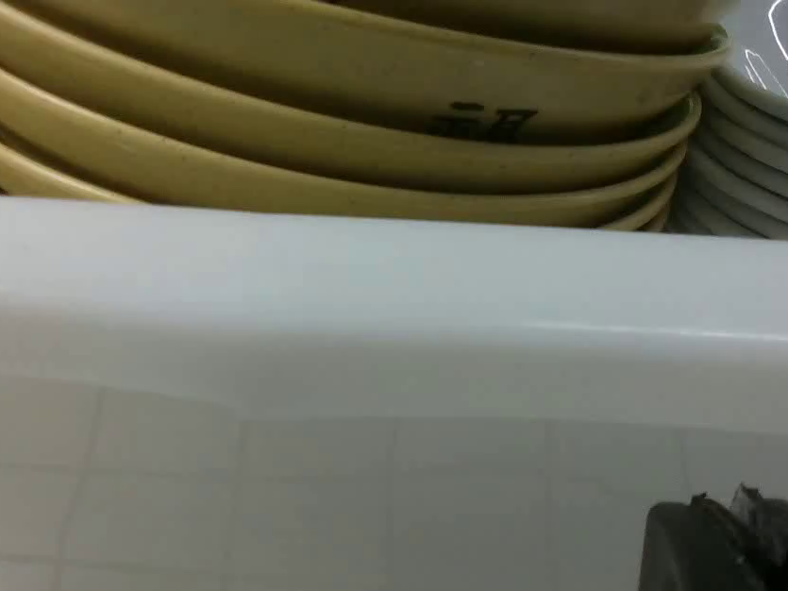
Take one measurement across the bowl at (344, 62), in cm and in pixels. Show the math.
Actual size ≈ 13.2 cm
Edge pixels: (127, 50), (689, 91)
Size in the image = √((689 − 127)² + (91 − 50)²) = 563 px
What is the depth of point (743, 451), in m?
0.166
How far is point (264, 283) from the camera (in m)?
0.134
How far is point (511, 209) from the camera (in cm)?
20.8
